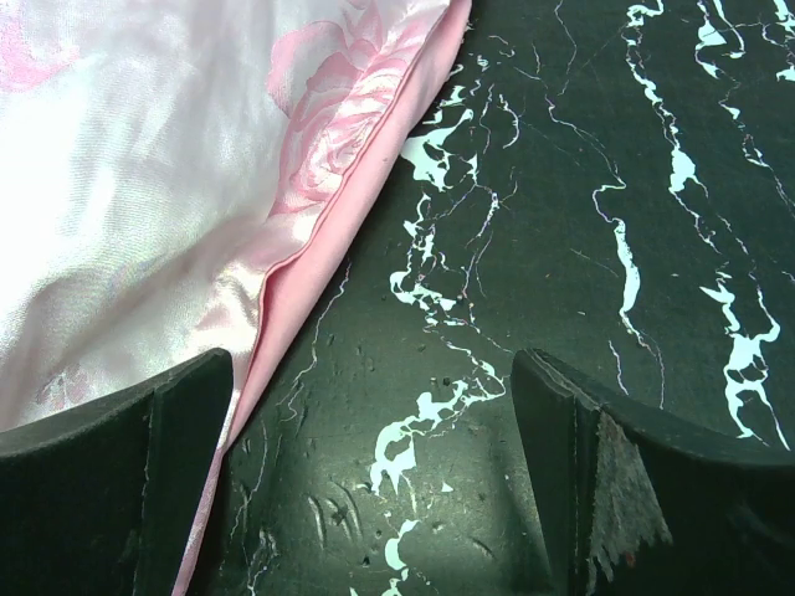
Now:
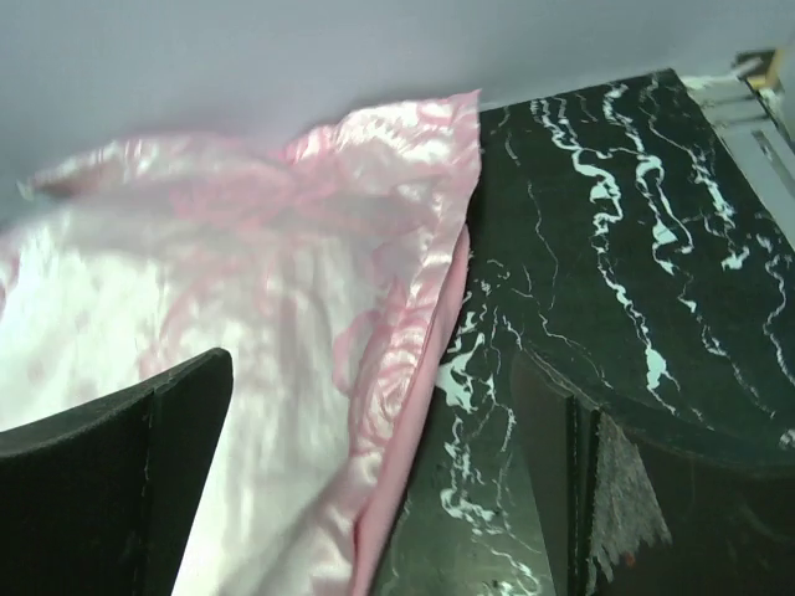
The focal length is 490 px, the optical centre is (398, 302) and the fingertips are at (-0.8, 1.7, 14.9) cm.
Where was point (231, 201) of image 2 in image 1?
out of view
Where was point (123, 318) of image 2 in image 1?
out of view
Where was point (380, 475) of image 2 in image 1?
[312, 233]
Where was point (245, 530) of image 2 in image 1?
[95, 220]
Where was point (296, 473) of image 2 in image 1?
[191, 178]
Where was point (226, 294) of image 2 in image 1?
out of view
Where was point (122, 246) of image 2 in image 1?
out of view
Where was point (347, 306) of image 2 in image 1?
[302, 6]
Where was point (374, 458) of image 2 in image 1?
[308, 216]
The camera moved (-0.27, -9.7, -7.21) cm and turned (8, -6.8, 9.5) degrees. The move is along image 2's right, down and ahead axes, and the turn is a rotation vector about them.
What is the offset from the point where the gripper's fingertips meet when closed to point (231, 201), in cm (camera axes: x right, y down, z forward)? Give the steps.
Same point in image 1: out of view, so can't triangulate
Depth by eye ≈ 37.1 cm
Right of the camera = (x − centre x) × depth / focal length = (231 − 398) × 37.1 / 490 = -12.6 cm
Down from the camera = (y − centre y) × depth / focal length = (201 − 302) × 37.1 / 490 = -7.6 cm
Offset = (right, down, depth) − fingertips = (-12.6, -7.6, 37.1) − (-0.8, 1.7, 14.9) = (-11.8, -9.3, 22.2) cm
Would closing now pinch that exact spot? no
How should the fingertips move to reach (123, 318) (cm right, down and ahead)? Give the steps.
Same point in image 1: out of view, so can't triangulate
Depth by eye ≈ 30.3 cm
Right of the camera ≈ -17.2 cm
Down from the camera ≈ 1.0 cm
Offset = (right, down, depth) − fingertips = (-17.2, 1.0, 30.3) − (-0.8, 1.7, 14.9) = (-16.4, -0.7, 15.4) cm
Would closing now pinch that exact spot? no
